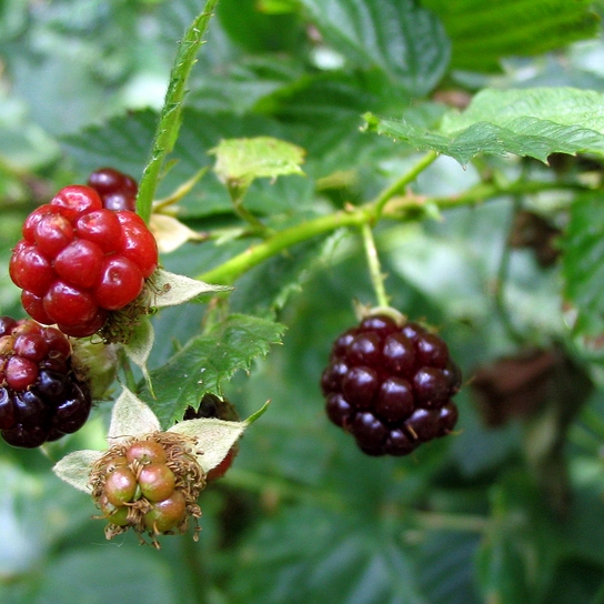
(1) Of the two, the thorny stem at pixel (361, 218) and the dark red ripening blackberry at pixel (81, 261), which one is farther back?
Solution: the thorny stem
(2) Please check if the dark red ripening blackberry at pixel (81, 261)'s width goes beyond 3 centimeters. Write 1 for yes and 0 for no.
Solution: 0
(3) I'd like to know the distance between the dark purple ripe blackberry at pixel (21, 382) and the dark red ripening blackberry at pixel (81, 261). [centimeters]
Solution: approx. 1.6 centimeters
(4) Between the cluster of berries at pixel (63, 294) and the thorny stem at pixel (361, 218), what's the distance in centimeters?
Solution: approx. 4.9 centimeters
